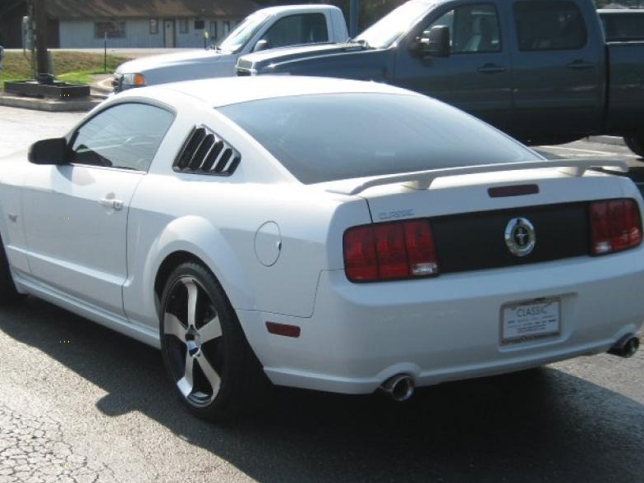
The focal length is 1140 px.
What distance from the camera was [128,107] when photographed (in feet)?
20.4

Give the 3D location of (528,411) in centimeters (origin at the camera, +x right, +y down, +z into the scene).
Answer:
(97, 80, 533)

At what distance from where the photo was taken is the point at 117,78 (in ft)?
59.2

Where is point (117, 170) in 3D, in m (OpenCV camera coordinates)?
(-1.07, -0.37, 5.95)

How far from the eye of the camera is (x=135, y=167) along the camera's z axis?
5.86 m

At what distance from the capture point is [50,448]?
481 centimetres

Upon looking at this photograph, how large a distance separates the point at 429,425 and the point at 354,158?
126 cm

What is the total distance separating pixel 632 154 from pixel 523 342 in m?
12.3

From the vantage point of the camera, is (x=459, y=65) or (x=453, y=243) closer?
(x=453, y=243)

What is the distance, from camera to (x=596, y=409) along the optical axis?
536 cm

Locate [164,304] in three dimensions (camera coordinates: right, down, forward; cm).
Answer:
(-73, 29, 528)

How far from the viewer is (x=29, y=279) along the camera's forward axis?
22.1 ft

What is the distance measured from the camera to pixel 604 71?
13.1 meters

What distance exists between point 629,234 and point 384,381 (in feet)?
4.60

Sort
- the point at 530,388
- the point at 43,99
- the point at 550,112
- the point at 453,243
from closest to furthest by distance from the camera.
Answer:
the point at 453,243 → the point at 530,388 → the point at 550,112 → the point at 43,99

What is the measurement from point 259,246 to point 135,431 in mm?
1033

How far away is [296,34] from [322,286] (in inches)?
577

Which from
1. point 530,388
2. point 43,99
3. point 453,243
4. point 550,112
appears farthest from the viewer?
point 43,99

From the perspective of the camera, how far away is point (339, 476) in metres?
4.52

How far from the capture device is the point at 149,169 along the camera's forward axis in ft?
18.7

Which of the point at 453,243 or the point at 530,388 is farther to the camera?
the point at 530,388

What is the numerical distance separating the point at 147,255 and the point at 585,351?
6.84 ft

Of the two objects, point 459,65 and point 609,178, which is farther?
point 459,65
